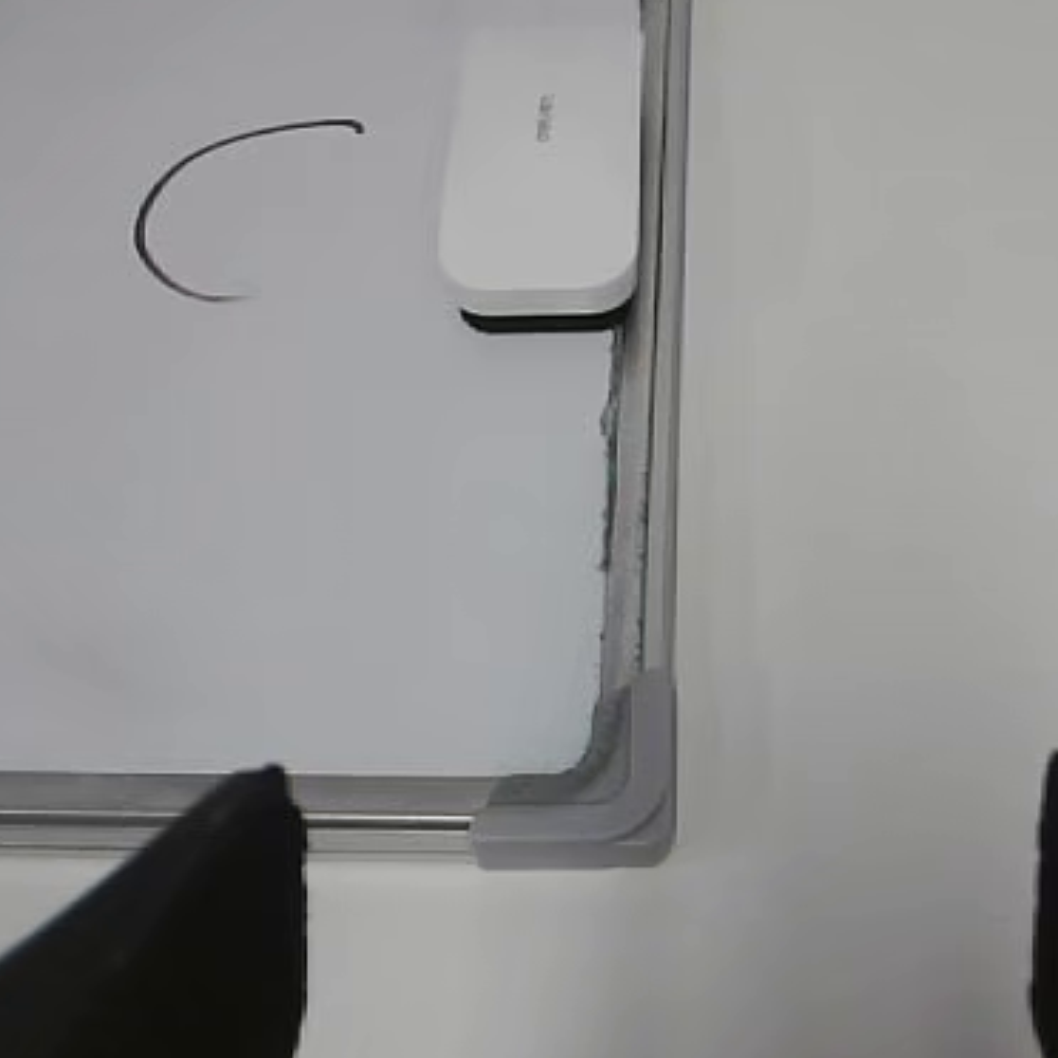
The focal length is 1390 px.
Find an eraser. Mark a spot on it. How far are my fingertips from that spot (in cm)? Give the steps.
Where the fingertips would meet: at (664, 858), depth ≈ 12.1 cm
Eraser: at (544, 169), depth ≈ 45.3 cm
Ahead = object depth - fingertip depth = 45.3 - 12.1 = 33.2 cm
Right of the fingertips ≈ -4.2 cm
Down from the fingertips ≈ -15.4 cm
Straight-line distance = √(ahead² + right² + down²) = √(33.2² + (-4.2)² + (-15.4)²) = 36.8 cm
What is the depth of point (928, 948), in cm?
32.6
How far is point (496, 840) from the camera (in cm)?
33.1
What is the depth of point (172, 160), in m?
0.49
